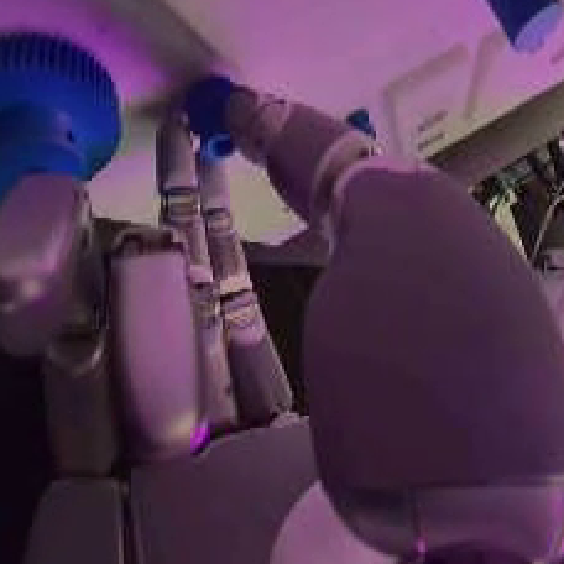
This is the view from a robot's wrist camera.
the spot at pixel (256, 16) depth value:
9.0 cm
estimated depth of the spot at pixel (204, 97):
11.3 cm
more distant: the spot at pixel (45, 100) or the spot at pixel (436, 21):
the spot at pixel (436, 21)
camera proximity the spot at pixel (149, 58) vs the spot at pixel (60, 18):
the spot at pixel (60, 18)
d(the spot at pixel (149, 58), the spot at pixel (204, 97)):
2.6 cm
